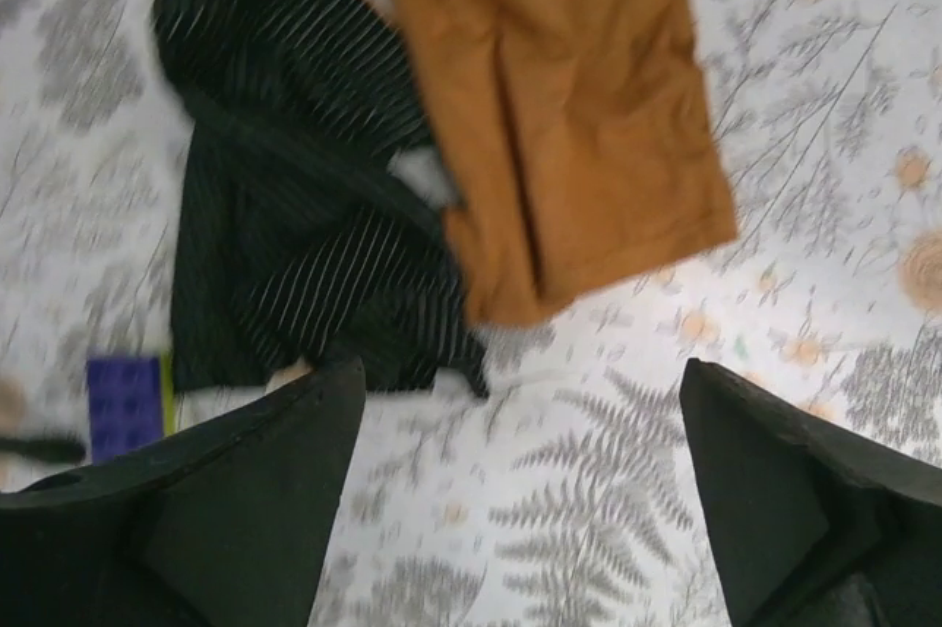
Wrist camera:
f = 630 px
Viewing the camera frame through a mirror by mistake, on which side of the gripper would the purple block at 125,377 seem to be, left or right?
right
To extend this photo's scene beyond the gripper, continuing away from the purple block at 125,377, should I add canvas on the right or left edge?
right
